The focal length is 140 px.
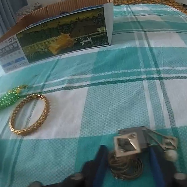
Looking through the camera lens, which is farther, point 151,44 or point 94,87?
point 151,44

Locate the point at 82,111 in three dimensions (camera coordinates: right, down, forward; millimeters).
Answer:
(-13, 20, 168)

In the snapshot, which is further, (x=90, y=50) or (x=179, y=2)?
(x=179, y=2)

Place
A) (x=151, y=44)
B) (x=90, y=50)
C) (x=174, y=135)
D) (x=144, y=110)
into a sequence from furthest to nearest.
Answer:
(x=90, y=50), (x=151, y=44), (x=144, y=110), (x=174, y=135)

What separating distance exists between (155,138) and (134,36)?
0.244 metres

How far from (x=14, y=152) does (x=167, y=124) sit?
18.1 centimetres

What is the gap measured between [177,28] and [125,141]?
0.342 metres

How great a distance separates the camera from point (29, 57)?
0.975 feet

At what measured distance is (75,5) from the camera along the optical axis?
0.382 metres

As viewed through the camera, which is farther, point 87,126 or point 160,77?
point 160,77

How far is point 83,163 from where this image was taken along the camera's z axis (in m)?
0.121

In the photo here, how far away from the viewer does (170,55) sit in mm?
214

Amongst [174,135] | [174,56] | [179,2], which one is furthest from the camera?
[179,2]

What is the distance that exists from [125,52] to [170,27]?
0.187m

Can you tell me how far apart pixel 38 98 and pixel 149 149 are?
17.0cm

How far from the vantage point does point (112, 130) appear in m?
0.139

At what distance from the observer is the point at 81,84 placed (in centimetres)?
20.6

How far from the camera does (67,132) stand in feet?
0.497

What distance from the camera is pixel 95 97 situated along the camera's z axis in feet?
0.588

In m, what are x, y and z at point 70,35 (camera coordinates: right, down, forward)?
(-0.048, -0.112, 0.263)

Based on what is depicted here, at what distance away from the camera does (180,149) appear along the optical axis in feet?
0.344

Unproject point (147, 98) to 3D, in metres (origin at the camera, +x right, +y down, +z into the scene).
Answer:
(0.062, 0.006, 0.158)

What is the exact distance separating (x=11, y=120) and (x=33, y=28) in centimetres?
17.5
